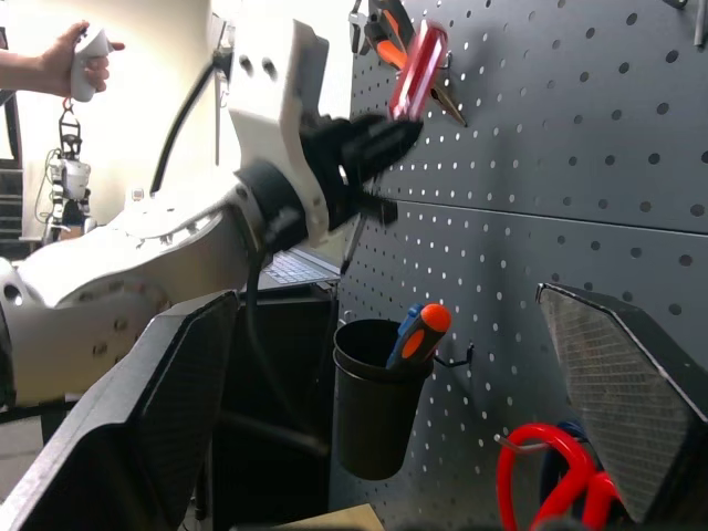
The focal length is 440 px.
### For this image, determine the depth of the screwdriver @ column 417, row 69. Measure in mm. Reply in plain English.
From where the picture was taken, the screwdriver @ column 417, row 69 is about 270 millimeters away.

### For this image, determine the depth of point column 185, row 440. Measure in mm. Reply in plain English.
Point column 185, row 440 appears at a camera distance of 74 millimeters.

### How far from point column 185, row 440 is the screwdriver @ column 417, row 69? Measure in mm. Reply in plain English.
The screwdriver @ column 417, row 69 and point column 185, row 440 sit about 258 millimeters from each other.

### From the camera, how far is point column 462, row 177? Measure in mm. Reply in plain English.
Point column 462, row 177 sits 369 millimeters from the camera.

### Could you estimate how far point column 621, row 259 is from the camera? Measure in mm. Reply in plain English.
The camera sees point column 621, row 259 at a depth of 238 millimeters.

